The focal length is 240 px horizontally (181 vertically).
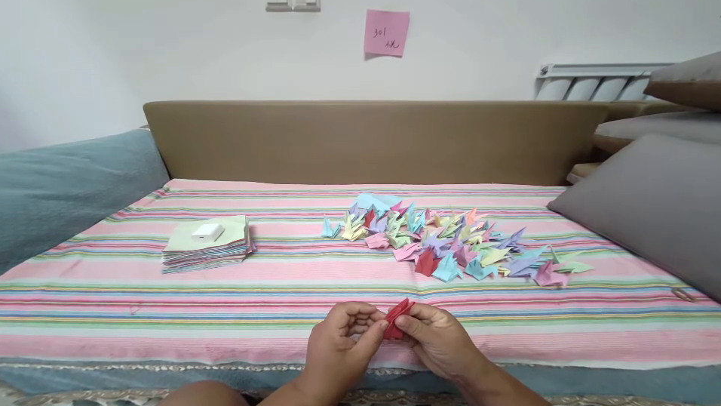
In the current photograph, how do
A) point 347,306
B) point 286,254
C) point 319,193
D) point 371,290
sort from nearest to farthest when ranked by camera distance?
point 347,306
point 371,290
point 286,254
point 319,193

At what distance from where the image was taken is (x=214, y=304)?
14.31 inches

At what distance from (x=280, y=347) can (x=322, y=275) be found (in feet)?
0.490

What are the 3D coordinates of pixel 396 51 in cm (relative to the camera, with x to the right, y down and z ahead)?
(11.8, -68.0, 88.1)

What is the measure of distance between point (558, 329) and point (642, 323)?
0.135 meters

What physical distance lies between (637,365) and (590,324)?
7.3 cm

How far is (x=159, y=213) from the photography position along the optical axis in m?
0.667

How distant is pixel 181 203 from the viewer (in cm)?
72.2

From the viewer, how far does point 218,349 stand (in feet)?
1.056

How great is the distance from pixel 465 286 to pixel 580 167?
76.9 centimetres

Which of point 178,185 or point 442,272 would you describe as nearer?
point 442,272

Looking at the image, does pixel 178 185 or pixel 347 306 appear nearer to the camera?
pixel 347 306

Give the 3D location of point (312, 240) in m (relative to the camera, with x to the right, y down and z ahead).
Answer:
(-0.112, 0.117, 0.544)

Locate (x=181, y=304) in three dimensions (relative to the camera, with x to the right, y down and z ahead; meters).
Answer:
(-0.291, 0.218, 0.363)

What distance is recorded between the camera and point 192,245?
426 mm

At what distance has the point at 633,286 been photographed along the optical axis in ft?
1.422

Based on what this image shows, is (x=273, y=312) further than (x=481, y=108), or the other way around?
(x=481, y=108)

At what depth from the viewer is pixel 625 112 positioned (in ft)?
2.874

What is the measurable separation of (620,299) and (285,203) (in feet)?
2.486

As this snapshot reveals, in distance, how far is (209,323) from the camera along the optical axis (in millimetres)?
334

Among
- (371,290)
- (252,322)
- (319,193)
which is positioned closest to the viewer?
(252,322)

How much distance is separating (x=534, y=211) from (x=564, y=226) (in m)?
0.099

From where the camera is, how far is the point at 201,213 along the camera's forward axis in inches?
25.98
